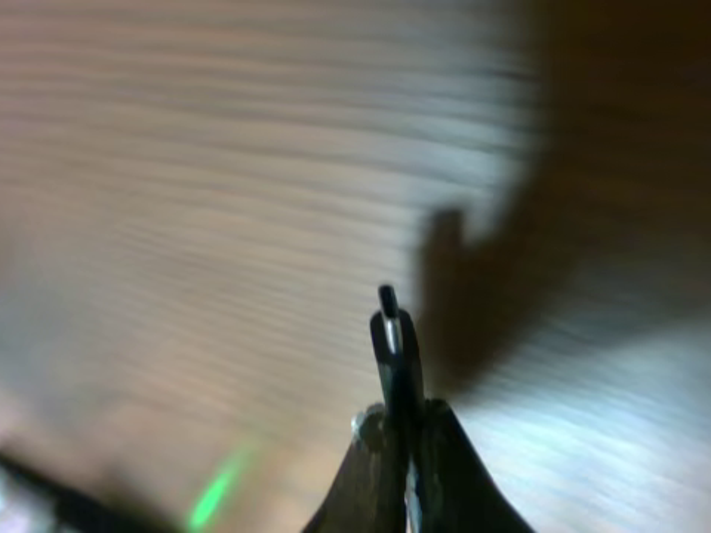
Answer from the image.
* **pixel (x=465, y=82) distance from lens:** 0.063 m.
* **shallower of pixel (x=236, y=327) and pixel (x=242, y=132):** Pixel (x=242, y=132).
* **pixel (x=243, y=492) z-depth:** 0.220 m.
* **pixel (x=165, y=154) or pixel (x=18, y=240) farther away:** Pixel (x=18, y=240).
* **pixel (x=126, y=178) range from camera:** 0.119 m.
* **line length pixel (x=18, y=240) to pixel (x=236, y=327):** 0.099 m.
